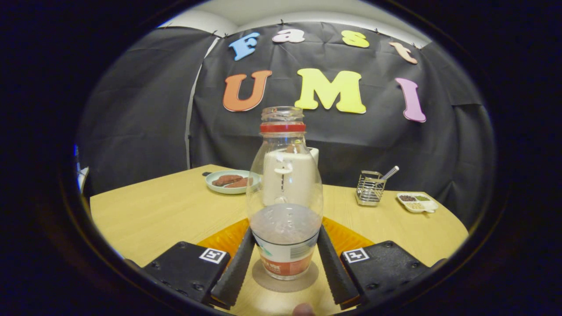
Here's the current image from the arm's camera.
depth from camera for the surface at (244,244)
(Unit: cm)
8.8

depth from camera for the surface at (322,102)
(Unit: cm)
59.3

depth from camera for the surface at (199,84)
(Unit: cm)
81.1

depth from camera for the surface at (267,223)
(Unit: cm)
9.2

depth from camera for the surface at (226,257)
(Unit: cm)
6.5

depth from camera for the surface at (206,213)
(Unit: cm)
28.7

